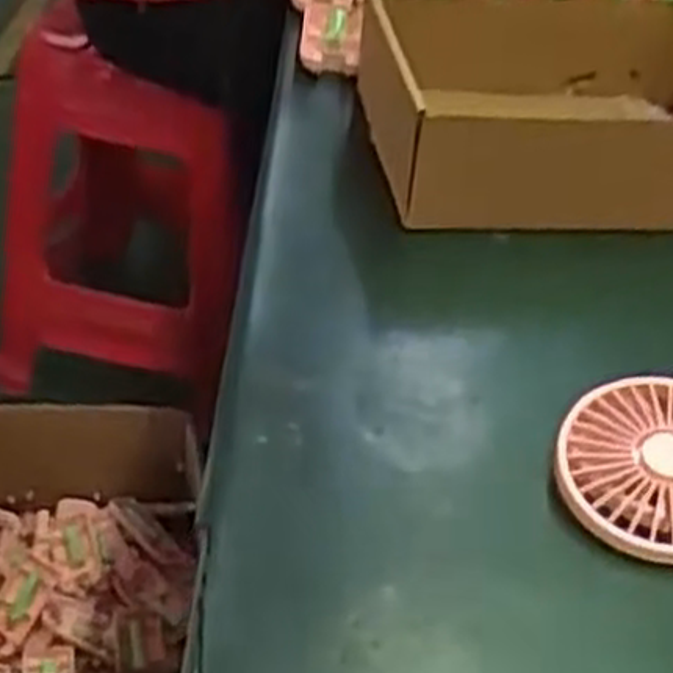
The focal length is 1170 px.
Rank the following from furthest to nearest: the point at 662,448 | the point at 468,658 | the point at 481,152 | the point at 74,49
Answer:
the point at 74,49 → the point at 481,152 → the point at 662,448 → the point at 468,658

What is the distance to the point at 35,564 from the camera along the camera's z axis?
1.063 metres

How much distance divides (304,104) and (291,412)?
0.337 meters

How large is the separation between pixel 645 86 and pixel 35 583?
0.670 m

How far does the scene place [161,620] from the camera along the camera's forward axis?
106.2 cm

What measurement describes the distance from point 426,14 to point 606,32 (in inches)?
5.18

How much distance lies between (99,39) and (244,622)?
2.943ft

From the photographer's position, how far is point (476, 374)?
548 millimetres

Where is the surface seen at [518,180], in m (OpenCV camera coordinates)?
(0.098, -0.083, 0.635)

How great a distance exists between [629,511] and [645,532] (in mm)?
11

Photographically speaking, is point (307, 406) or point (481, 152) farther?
point (481, 152)

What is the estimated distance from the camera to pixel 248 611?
0.429 m

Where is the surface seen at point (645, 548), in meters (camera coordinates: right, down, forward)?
(0.122, 0.084, 0.458)

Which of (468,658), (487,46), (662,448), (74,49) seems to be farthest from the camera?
(74,49)

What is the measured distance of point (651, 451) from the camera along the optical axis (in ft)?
1.568

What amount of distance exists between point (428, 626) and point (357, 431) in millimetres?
101

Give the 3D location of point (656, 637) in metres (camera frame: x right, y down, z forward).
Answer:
(0.124, 0.116, 0.444)

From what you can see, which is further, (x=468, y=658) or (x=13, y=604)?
(x=13, y=604)

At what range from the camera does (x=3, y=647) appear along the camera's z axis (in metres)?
1.060

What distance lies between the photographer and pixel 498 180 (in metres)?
0.629

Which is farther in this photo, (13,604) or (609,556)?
(13,604)

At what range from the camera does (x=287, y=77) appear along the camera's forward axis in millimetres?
782

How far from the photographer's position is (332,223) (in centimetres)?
66.9
